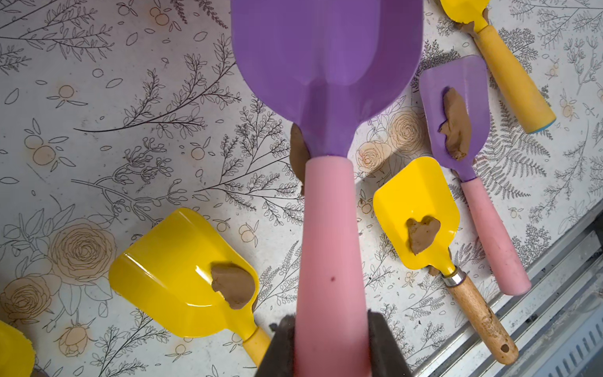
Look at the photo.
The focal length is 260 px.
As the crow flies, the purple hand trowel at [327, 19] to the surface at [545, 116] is 24 centimetres.
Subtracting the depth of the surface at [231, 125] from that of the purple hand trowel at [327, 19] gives -11 centimetres.
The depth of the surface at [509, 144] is 25 centimetres.
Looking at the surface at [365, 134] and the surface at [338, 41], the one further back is the surface at [365, 134].
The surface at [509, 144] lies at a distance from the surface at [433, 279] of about 15 centimetres.
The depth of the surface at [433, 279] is 24 centimetres.
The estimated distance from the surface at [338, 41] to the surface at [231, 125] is 13 centimetres.
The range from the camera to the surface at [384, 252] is 23 centimetres.
